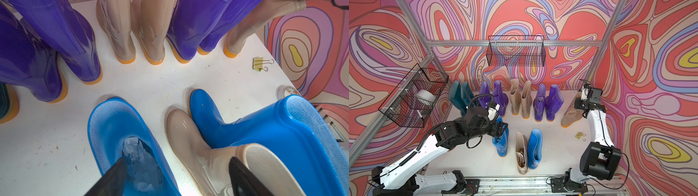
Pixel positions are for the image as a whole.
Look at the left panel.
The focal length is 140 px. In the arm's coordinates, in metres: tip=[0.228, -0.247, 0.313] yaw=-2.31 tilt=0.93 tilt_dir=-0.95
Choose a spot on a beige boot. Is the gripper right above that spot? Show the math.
Beige boot: at (193, 143)
Going straight down, the gripper lands at: (147, 158)
Error right in the image: about 0.103 m
Error up in the image: about 0.031 m
Image right, in the arm's axes = (cos(yaw), sin(yaw)) = (cos(-2.31), sin(-2.31)) = (-0.674, -0.739)
Image up, in the arm's axes = (-sin(yaw), cos(yaw)) = (0.739, -0.674)
Move = error right * image right + error up * image up = 0.103 * (-0.674, -0.739) + 0.031 * (0.739, -0.674) = (-0.047, -0.097) m
Goal = tip + move = (0.228, -0.247) + (-0.047, -0.097) = (0.181, -0.344) m
Length of the move = sqrt((-0.047)^2 + (-0.097)^2) = 0.108 m
Lined up (within 0.02 m)? 0.108 >= 0.02, so no
